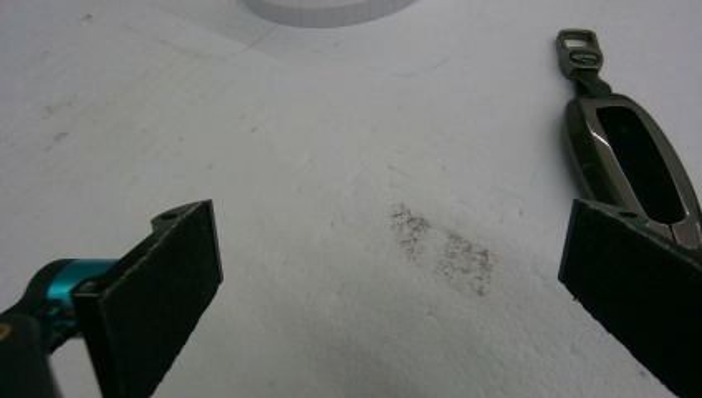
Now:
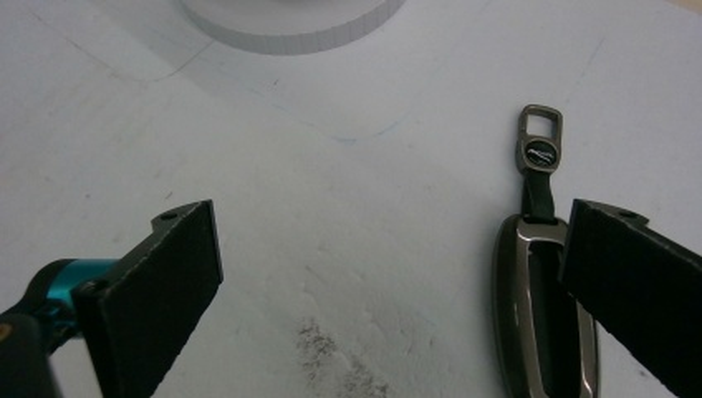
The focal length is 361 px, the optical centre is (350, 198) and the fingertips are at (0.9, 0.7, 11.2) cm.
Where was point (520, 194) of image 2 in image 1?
[573, 93]
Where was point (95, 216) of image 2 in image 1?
[188, 152]
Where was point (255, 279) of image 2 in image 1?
[342, 180]
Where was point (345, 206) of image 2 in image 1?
[414, 119]
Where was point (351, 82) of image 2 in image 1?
[402, 36]
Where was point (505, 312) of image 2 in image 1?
[591, 167]
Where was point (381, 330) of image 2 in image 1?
[470, 208]
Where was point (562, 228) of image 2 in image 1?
[622, 99]
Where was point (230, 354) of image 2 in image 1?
[328, 241]
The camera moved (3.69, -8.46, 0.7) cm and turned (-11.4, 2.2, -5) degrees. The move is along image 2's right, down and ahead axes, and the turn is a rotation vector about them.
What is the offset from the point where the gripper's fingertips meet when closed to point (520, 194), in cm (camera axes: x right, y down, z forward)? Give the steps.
Same point in image 1: (573, 93)
Lens distortion: small
With the camera's turn undone = (573, 93) rotated by (11.4, -2.2, 5) degrees = (582, 34)
Shift in y = 34 - 194 = -160 px
Pixels from centre = 34 - 198 = -164 px
Depth = (focal length · move down - pixels from centre · move ahead) / shift = (361 · (-8.46) - (-164) · 0.7) / (-160) = (-3054.06 - (-114.8)) / (-160) = -2939.26 / (-160) = 18.4 cm
Right of the camera = (x - centre x) · depth / focal length = (520 - 350) · 18.4 / 361 = 8.7 cm
Down from the camera = (y - centre y) · depth / focal length = (194 - 198) · 18.4 / 361 = -0.2 cm
Offset = (right, down, depth) - fingertips = (8.7, -0.2, 18.4) - (0.9, 0.7, 11.2) = (7.8, -0.9, 7.2) cm
Between the fingers? no
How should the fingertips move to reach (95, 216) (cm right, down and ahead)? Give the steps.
Same point in image 1: (188, 152)
Lens distortion: small
With the camera's turn undone = (188, 152) rotated by (11.4, -2.2, 5) degrees = (170, 59)
Shift in y = 59 - 216 = -157 px
Pixels from centre = 59 - 198 = -139 px
Depth = (focal length · move down - pixels from centre · move ahead) / shift = (361 · (-8.46) - (-139) · 0.7) / (-157) = (-3054.06 - (-97.3)) / (-157) = -2956.76 / (-157) = 18.8 cm
Right of the camera = (x - centre x) · depth / focal length = (95 - 350) · 18.8 / 361 = -13.3 cm
Down from the camera = (y - centre y) · depth / focal length = (216 - 198) · 18.8 / 361 = 0.9 cm
Offset = (right, down, depth) - fingertips = (-13.3, 0.9, 18.8) - (0.9, 0.7, 11.2) = (-14.2, 0.2, 7.6) cm
Between the fingers? no
